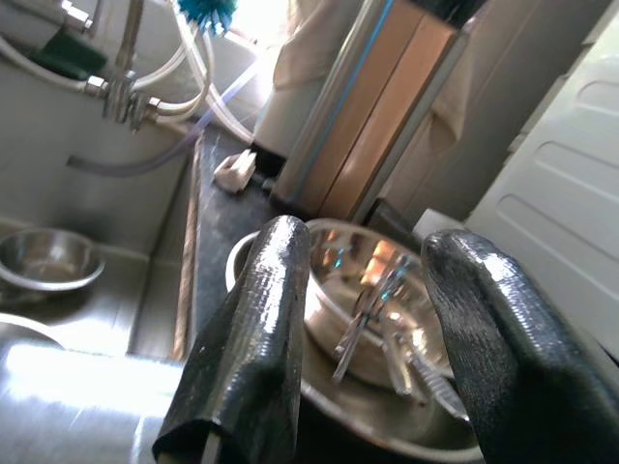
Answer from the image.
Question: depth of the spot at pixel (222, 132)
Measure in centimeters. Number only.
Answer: 55.5

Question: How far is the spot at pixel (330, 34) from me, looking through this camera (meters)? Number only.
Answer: 0.436

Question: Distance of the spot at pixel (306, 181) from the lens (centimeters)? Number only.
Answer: 41.4

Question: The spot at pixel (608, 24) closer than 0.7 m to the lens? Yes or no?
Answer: Yes.

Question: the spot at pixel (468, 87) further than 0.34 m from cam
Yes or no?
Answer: Yes.

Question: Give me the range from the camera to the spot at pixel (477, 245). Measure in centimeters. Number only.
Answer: 8.1

